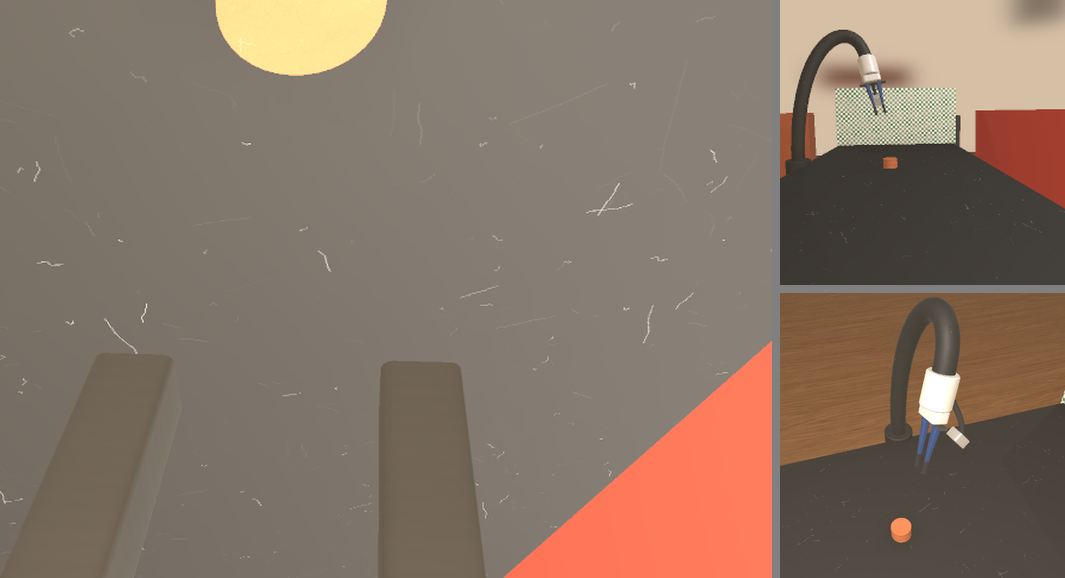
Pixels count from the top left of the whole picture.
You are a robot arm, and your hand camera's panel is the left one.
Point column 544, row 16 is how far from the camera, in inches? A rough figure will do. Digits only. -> 12
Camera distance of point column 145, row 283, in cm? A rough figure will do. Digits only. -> 39
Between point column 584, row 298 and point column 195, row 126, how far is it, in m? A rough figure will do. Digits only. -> 0.26
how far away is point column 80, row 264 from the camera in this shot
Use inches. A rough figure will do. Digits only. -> 14
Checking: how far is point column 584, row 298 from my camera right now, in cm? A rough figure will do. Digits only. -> 47
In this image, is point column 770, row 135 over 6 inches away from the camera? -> Yes.
